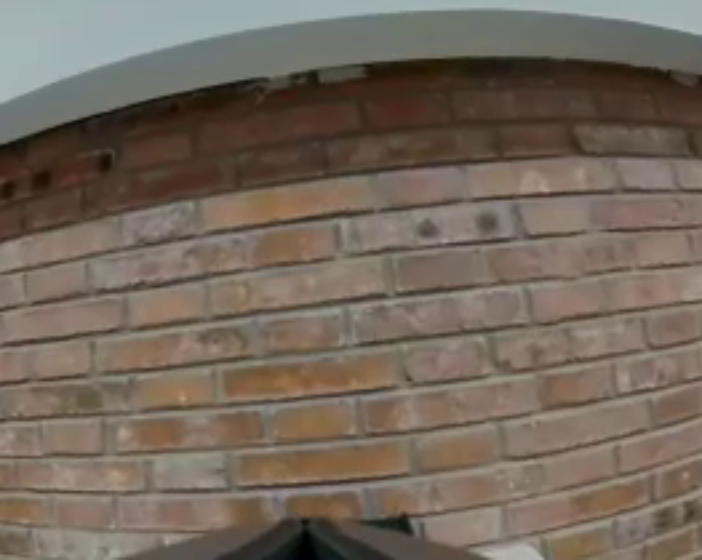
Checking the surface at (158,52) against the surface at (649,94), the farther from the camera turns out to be the surface at (649,94).
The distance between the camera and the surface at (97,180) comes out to 54.0 centimeters.
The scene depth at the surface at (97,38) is 42.1 centimeters.
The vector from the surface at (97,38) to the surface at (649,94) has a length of 83.9 centimeters.
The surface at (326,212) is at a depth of 54.3 centimeters.
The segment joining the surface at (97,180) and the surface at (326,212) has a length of 35.5 centimeters.
